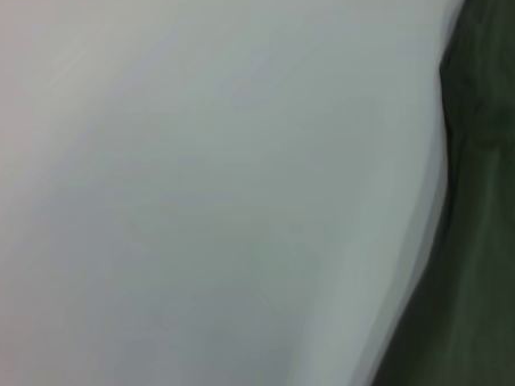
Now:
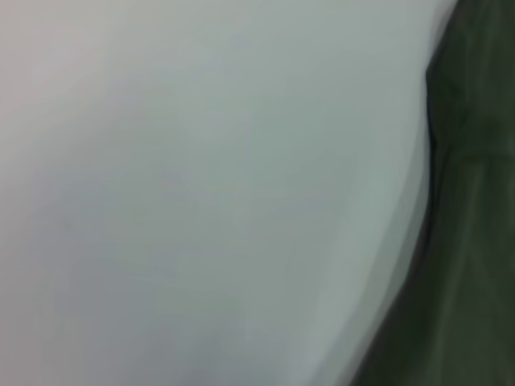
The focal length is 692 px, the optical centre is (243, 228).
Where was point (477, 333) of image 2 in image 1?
[501, 310]
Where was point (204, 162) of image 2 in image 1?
[242, 165]
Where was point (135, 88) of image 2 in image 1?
[178, 103]
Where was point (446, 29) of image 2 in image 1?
[456, 25]
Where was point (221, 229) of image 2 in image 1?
[260, 224]
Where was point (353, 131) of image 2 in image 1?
[374, 128]
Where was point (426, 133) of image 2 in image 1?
[442, 125]
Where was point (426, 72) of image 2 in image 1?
[440, 68]
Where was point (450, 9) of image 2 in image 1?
[459, 6]
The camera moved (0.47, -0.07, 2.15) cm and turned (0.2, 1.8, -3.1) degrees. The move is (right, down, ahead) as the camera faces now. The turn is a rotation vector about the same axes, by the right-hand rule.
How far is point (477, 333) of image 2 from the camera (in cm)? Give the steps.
In image 1: (501, 310)
Lens distortion: small
Without the rotation = (501, 310) rotated by (-0.2, -1.8, 3.1) degrees = (472, 325)
Disparity in y = 325 - 333 = -8 px, too small to triangulate
Estimated depth ≈ 28.8 cm
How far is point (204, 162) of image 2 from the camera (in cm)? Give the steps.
In image 1: (242, 165)
Lens distortion: small
Without the rotation = (242, 165) rotated by (-0.2, -1.8, 3.1) degrees = (224, 167)
Disparity in x = 224 - 204 = 20 px
Pixels from centre = 224 - 243 = -19 px
Depth = (focal length · move right - pixels from centre · move ahead) / disparity = (692 · 0.47 - (-19) · 2.15) / 20 = (325.24 - (-40.85)) / 20 = 366.09 / 20 = 18.3 cm
